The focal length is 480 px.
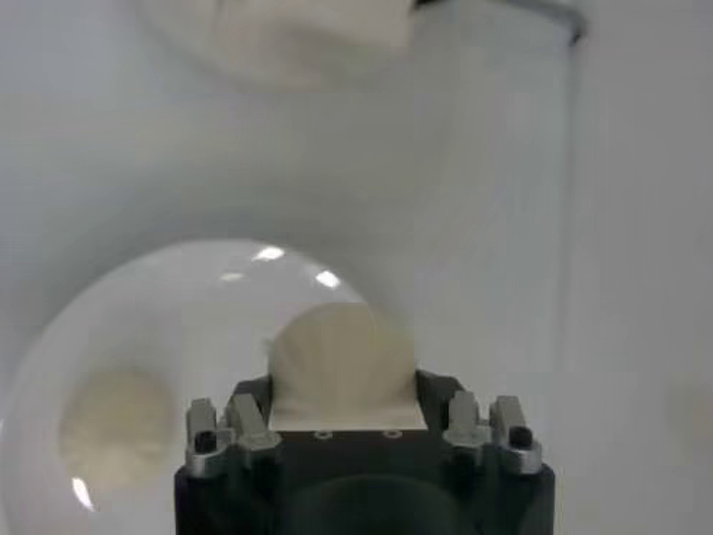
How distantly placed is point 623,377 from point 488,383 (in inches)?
6.50

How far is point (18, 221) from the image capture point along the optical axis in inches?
12.69

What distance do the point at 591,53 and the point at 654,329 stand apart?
0.30 m

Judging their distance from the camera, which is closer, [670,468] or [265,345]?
[265,345]

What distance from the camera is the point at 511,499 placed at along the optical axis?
0.458 feet

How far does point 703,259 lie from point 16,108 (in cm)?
69.0

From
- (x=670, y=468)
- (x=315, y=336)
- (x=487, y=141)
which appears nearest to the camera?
(x=315, y=336)

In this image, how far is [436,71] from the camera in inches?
17.79

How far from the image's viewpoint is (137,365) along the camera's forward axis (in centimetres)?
34.4

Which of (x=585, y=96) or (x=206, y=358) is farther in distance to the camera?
(x=585, y=96)

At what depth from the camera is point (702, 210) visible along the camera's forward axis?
1.866 feet

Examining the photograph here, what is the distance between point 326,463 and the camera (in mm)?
147

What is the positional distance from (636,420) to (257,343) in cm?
42.4

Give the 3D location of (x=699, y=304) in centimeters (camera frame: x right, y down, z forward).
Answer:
(38.8, 4.2, 56.5)

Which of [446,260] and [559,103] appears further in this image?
[559,103]

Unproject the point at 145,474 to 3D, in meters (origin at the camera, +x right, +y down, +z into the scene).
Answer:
(-0.159, 0.156, 0.347)

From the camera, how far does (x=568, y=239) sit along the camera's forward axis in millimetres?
507

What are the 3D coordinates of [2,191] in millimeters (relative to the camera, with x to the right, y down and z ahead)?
(-249, -54, 319)

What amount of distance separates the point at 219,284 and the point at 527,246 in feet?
1.00

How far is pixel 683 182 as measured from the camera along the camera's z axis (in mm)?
559

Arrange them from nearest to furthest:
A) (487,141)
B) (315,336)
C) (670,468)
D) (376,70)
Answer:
(315,336), (376,70), (487,141), (670,468)

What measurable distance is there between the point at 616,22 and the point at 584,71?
0.232 feet

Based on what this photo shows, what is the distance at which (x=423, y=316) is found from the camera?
0.45m
